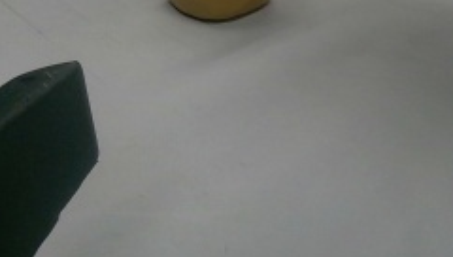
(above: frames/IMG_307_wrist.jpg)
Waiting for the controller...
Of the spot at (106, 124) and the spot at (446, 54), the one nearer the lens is the spot at (106, 124).
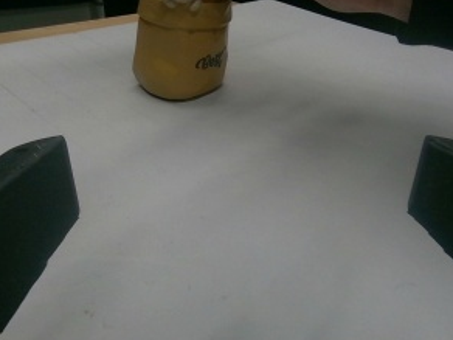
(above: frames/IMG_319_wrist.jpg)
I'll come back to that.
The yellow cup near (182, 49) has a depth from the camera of 0.262 metres.
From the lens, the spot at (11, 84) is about 0.284 metres away.
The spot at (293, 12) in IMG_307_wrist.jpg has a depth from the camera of 0.311 metres.
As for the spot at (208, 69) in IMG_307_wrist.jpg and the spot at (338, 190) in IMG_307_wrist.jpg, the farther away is the spot at (208, 69) in IMG_307_wrist.jpg.
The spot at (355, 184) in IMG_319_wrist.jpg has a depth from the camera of 0.226 metres.
